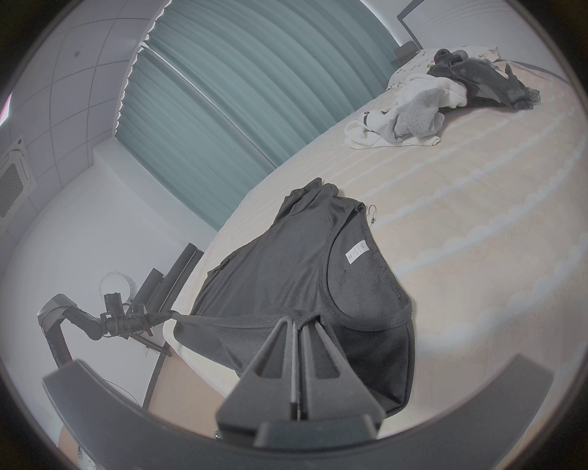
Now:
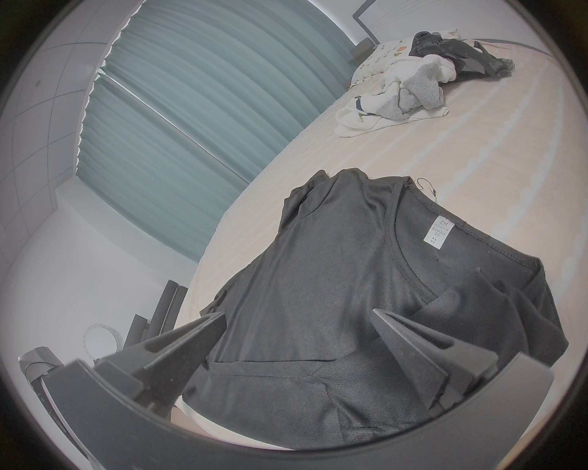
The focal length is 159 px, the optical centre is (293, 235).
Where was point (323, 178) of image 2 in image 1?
[317, 186]
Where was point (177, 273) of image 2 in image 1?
[198, 237]
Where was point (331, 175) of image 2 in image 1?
[324, 184]
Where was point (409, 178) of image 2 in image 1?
[361, 204]
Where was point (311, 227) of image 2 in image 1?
[293, 224]
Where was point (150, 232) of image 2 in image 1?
[179, 197]
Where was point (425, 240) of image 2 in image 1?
[346, 254]
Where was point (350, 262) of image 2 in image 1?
[300, 256]
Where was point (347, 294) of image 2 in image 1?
[289, 276]
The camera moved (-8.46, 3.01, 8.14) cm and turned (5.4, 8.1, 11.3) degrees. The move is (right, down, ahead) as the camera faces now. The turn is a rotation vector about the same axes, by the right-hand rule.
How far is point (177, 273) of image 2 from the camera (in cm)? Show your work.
Match in image 1: (198, 237)
Lens distortion: too large to triangulate
Depth by eye ≈ 199.7 cm
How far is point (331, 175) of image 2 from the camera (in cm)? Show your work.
Match in image 1: (324, 184)
Lens distortion: small
With the camera's turn undone = (324, 184) rotated by (-5.4, -8.1, -11.3) degrees = (292, 198)
Disparity in x = 292 - 331 = -39 px
Pixels from centre = 292 - 293 = -1 px
Depth = (focal length × move right - pixels from centre × move ahead) / disparity = (159 × (-8.46) - (-1) × 8.14) / (-39) = (-1345.14 - (-8.14)) / (-39) = -1337 / (-39) = 34.3 cm
